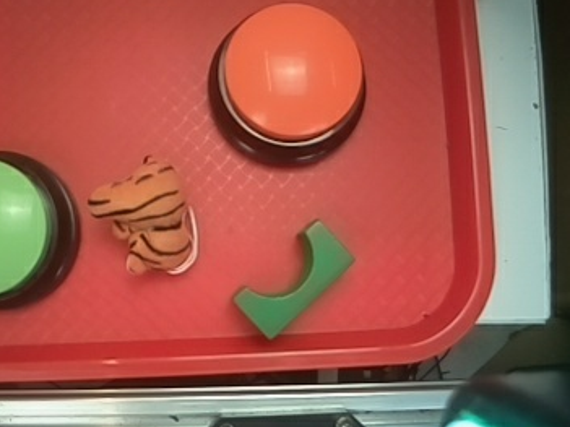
Does the photo show a tiger? (yes/no)
Yes.
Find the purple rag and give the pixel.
Not in the image.
I need to know if pixel [82, 307] is closer than 10 centimetres to the camera. (yes/no)
No.
Are the camera and the metal rail at [158, 409] more than 20 centimetres apart? (yes/no)
Yes.
